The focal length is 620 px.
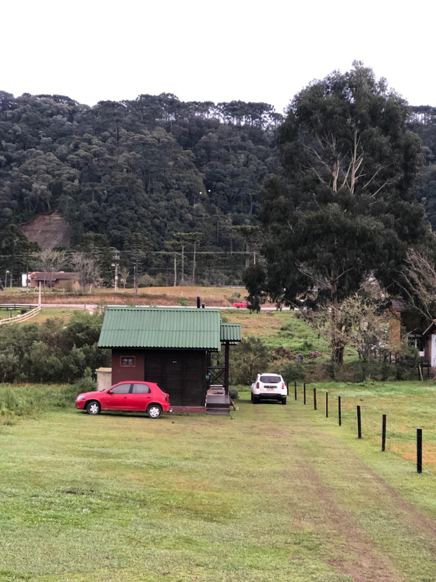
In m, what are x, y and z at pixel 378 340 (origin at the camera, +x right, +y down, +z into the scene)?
(9.91, 3.06, 38.38)

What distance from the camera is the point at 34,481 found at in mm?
9586

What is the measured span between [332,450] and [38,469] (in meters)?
7.50

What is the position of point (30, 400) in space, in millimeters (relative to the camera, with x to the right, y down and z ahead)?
(-6720, 3936, 22312)

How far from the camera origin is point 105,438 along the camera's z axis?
15.3 meters

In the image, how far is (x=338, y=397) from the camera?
21.5 m

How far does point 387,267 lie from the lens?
38.8m

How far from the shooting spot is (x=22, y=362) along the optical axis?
3441 centimetres

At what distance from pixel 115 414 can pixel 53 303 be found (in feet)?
194

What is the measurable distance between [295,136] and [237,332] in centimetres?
2081

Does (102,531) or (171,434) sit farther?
(171,434)

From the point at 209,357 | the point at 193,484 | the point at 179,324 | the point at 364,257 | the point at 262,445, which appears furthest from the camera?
the point at 364,257

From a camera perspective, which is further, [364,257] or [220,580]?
[364,257]

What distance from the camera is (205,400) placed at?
24625 mm

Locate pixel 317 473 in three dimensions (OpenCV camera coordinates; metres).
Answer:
(1.95, 3.56, 12.16)

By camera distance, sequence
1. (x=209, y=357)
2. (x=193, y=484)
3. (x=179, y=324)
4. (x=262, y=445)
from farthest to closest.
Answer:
(x=209, y=357) > (x=179, y=324) > (x=262, y=445) > (x=193, y=484)

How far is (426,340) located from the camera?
1829 inches

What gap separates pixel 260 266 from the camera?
1650 inches

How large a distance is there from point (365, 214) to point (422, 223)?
4548 millimetres

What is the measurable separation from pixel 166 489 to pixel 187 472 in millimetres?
1654

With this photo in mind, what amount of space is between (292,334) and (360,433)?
1606 inches

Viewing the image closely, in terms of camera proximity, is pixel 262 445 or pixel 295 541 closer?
pixel 295 541

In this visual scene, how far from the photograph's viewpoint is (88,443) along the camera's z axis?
14172mm
